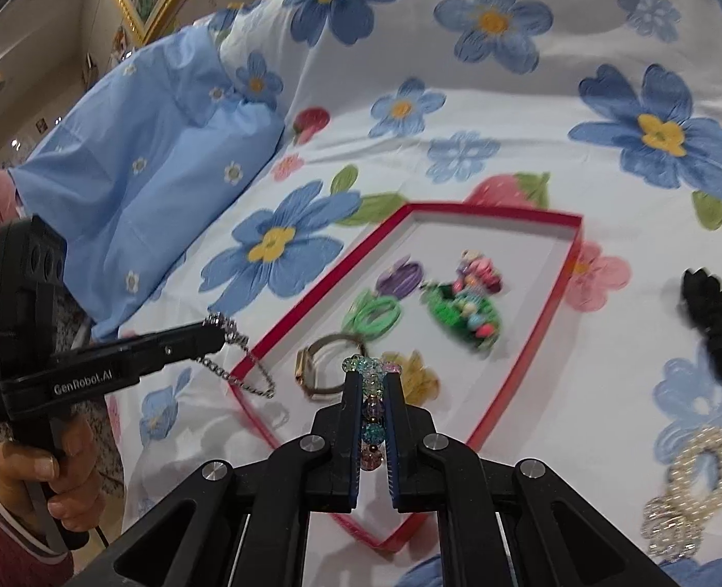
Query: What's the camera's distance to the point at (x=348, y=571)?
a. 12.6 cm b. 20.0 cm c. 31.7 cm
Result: a
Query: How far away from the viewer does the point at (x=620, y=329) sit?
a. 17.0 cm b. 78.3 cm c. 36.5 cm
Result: a
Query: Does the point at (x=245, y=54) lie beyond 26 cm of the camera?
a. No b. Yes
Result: b
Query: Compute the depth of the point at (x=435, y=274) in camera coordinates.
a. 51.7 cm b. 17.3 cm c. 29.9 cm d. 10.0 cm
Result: c
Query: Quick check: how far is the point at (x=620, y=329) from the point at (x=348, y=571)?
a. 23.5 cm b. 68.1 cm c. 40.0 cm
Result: a
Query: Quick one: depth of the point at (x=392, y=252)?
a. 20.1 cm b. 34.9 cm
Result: b
